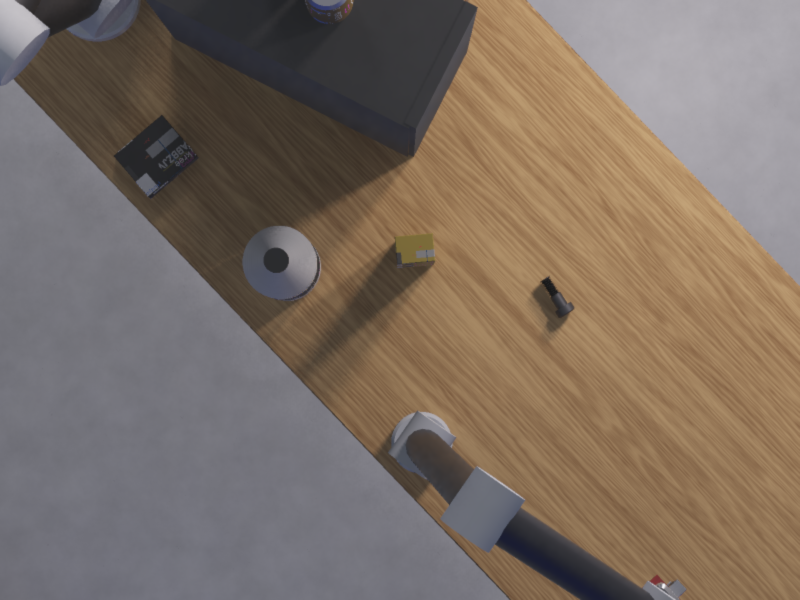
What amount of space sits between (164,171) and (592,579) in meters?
0.945

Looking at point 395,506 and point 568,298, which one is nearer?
point 568,298

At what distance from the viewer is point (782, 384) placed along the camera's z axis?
3.459 metres

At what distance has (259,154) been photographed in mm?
3463

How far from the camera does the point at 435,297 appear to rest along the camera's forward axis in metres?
3.461

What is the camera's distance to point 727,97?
14.484 ft

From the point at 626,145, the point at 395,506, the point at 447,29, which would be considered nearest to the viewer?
the point at 447,29

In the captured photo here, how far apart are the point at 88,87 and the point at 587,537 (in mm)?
870

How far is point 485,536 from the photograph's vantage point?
267.3 cm

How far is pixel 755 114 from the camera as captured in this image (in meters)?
4.414

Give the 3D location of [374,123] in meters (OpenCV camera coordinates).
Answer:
(-0.030, -0.210, 3.175)

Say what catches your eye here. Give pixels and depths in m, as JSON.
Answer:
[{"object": "box", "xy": [156, 156], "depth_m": 3.435}, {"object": "bolt", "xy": [557, 298], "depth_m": 3.440}]

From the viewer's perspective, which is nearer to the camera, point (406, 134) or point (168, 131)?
point (406, 134)

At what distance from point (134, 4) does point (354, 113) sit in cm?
41.4

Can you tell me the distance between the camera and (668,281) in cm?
346.1

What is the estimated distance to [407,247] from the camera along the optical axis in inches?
129.11

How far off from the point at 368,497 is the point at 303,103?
1.120 metres

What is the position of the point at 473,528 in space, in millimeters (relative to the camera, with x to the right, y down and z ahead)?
(73, 228, 2668)
